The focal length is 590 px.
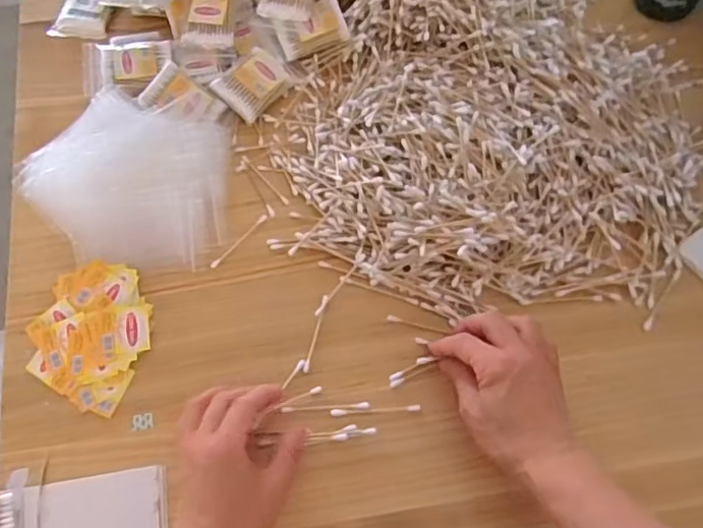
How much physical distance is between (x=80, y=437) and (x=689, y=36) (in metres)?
0.72

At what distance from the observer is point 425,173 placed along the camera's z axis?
533 mm

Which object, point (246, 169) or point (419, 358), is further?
point (246, 169)

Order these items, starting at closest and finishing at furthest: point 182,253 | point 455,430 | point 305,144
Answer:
point 455,430 → point 182,253 → point 305,144

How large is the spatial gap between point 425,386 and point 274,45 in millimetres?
376

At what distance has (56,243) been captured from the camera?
52.4 cm

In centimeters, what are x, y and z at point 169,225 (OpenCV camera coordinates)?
(-16.5, -3.5, 51.4)

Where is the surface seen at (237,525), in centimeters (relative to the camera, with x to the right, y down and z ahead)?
(-7.5, 16.9, 37.8)

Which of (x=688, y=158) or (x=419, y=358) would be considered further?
(x=688, y=158)

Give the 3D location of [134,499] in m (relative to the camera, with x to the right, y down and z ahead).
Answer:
(-0.163, 0.176, 0.428)

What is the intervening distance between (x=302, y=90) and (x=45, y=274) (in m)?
0.31

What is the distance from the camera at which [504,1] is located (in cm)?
60.6

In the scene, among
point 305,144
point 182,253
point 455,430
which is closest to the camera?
point 455,430

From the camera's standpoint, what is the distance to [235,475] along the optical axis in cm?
38.7

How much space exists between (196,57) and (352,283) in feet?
0.96

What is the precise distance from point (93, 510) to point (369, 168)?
0.36 meters

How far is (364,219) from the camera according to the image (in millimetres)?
520

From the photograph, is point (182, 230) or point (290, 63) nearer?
point (182, 230)

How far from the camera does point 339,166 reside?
532 millimetres

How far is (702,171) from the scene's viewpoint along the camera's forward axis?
0.57 metres

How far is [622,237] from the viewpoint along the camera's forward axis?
54.2 cm

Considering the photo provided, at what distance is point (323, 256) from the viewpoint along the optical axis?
1.725ft

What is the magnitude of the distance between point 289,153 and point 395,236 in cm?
13.7
